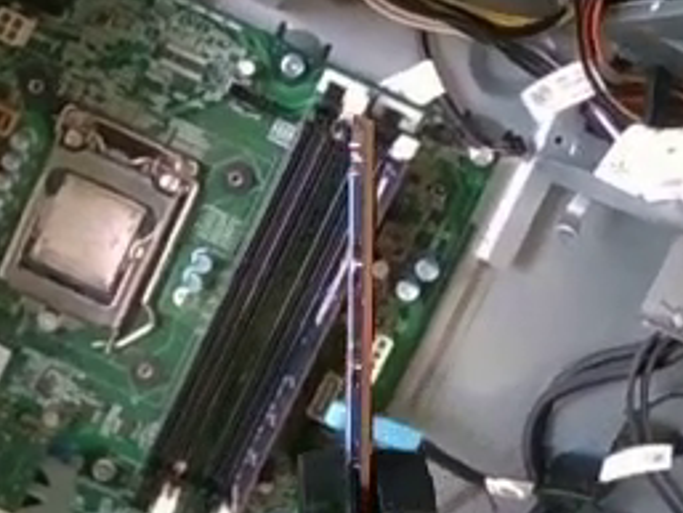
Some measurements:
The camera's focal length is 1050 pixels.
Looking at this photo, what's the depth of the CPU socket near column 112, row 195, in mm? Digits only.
358
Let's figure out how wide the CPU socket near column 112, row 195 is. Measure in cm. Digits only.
5.1
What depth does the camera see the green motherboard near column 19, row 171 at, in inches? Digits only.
14.2
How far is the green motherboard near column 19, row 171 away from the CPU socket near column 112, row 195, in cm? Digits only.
3.4
